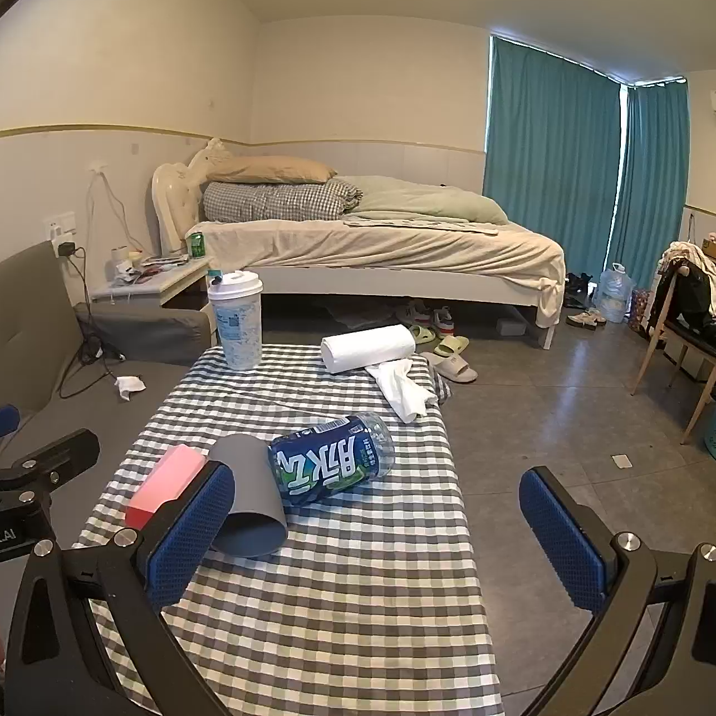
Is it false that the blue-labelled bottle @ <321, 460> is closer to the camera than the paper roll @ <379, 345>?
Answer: no
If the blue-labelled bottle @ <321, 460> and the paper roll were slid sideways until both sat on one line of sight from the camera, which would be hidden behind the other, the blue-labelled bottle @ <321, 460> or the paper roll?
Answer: the paper roll
